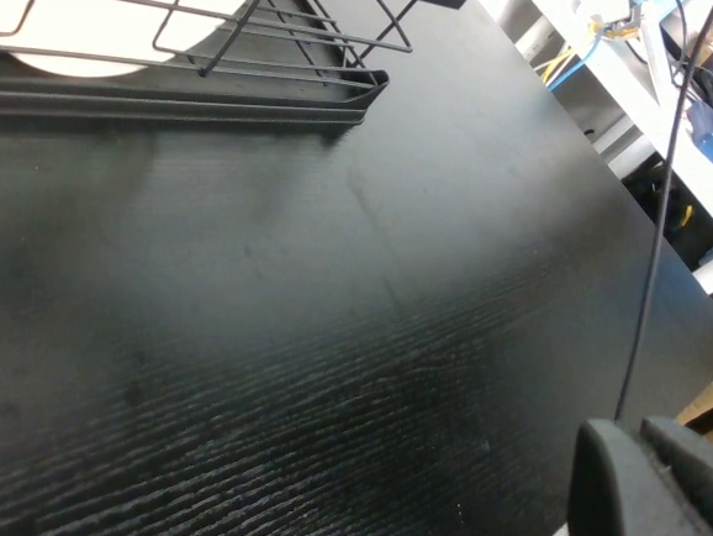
What is the distance between the camera and point [589, 54]? Answer: 120.4 centimetres
Give me the range from the camera to point [253, 378]. Answer: 38.2 centimetres
Now find how far point [522, 489] is from point [577, 535]. Answer: 37.6 centimetres
Relative to the camera, is point [186, 316] nearer than point [577, 535]? Write 1 for yes and 0 for no. Answer: 0
How far is point [522, 489] from me, looking through this camera? Answer: 46.5 centimetres
How far away from the viewer does point [315, 482] sit? Answer: 36.6 centimetres
Please tell me the depth of point [334, 395] as seen from the camera. Answer: 41.1 centimetres
Let me check the distance from point [186, 316] to point [253, 378]. Answer: 4.7 centimetres
